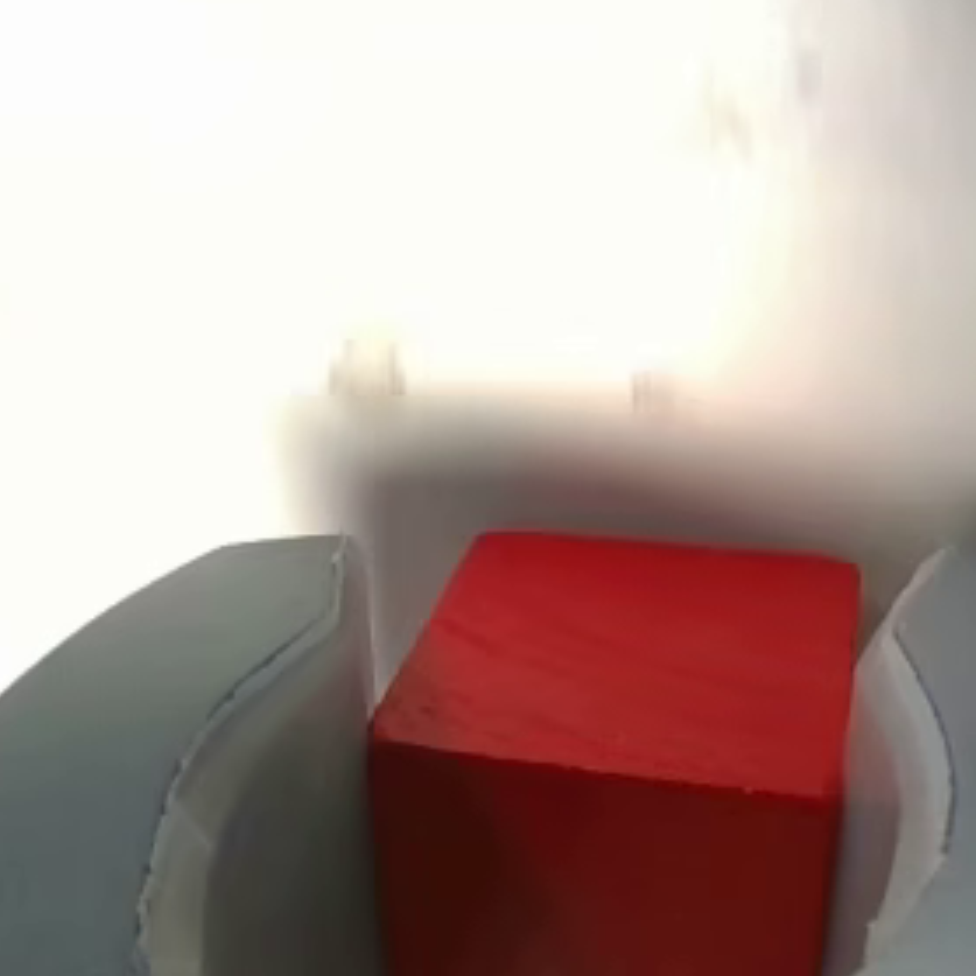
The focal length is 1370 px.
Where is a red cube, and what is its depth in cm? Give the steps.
Pixel: (603, 743)
Endpoints: (369, 793), (836, 831)
Size in pixels = √((836 - 369)² + (831 - 793)²) = 469 px
Physical size ≈ 3.7 cm
Distance = focal length × physical size / size in pixels = 1370 × 3.7 / 469 = 10.8 cm
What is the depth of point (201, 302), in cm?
15.0
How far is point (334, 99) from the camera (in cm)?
13.3
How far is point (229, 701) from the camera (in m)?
0.096
